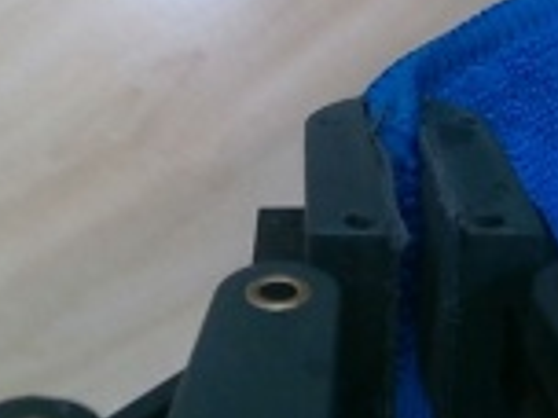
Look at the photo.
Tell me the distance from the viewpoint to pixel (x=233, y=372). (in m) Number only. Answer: 0.062
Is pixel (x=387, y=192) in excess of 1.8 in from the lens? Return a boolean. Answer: true
